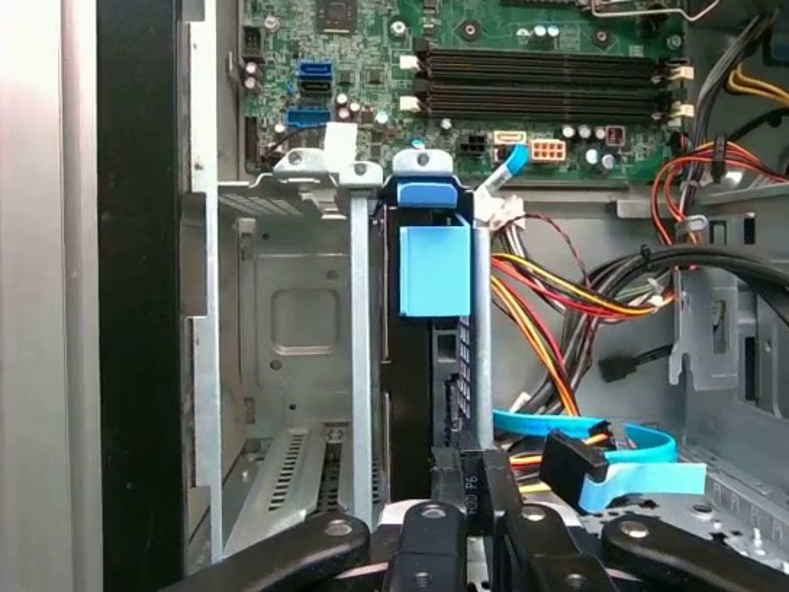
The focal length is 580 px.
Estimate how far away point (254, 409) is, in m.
0.31
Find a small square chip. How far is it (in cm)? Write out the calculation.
Pixel: (337, 5)
Edge pixels: (315, 12), (357, 12)
Size in pixels = 357 − 315 = 42 px
Real size ≈ 2.2 cm
Depth = focal length × real size / size in pixels = 580 × 2.2 / 42 = 30.4 cm
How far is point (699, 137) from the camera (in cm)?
31.6
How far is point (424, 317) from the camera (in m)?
0.17
